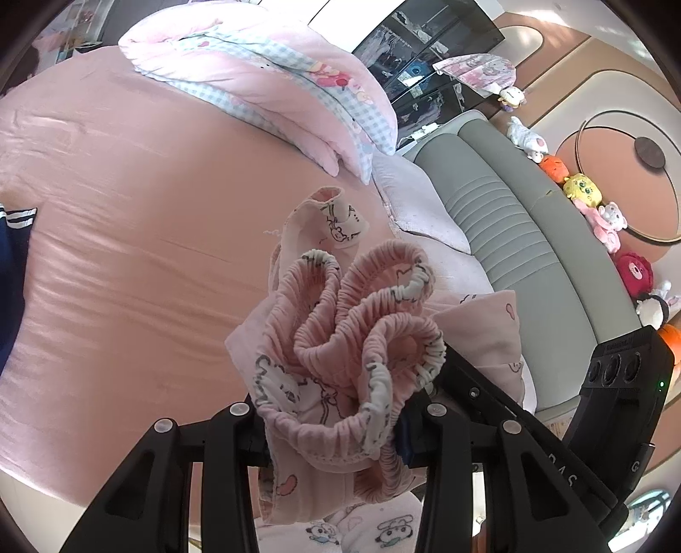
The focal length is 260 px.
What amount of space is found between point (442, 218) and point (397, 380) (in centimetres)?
103.5

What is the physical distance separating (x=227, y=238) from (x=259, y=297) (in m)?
0.12

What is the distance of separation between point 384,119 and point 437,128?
869mm

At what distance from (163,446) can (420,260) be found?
4.03 inches

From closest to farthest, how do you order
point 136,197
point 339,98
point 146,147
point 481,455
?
point 481,455
point 136,197
point 146,147
point 339,98

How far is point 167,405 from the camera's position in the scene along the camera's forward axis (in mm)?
222

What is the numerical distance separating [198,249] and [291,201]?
0.871 feet

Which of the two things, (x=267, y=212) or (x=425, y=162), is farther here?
(x=425, y=162)

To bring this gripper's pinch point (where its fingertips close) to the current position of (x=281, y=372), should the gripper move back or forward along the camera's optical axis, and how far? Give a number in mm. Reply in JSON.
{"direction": "back", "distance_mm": 49}

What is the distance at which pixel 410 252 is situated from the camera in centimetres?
8.7

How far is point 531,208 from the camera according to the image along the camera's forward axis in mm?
841

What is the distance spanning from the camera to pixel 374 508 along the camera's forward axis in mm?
234

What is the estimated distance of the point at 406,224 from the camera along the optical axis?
2.710ft

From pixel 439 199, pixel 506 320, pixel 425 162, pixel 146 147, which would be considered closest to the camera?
pixel 506 320

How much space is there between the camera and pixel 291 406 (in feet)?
0.26

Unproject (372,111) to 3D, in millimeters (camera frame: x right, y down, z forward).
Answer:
(106, -538, 645)

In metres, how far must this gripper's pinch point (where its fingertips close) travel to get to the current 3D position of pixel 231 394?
0.21

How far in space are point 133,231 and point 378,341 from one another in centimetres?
38.6

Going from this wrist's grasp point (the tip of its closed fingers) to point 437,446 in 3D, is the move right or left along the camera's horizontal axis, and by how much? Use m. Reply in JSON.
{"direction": "right", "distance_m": 0.030}

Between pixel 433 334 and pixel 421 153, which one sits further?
pixel 421 153

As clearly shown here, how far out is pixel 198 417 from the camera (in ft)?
0.78

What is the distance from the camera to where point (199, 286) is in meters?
0.32

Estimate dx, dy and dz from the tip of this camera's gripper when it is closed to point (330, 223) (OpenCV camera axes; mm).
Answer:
(-3, -71, 7)

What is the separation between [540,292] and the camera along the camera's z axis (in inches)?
28.37

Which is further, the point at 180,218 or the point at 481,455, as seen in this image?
the point at 180,218

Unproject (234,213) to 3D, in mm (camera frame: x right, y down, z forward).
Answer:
(-183, -138, 430)

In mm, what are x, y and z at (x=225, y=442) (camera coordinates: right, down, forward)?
(-32, 44, 62)
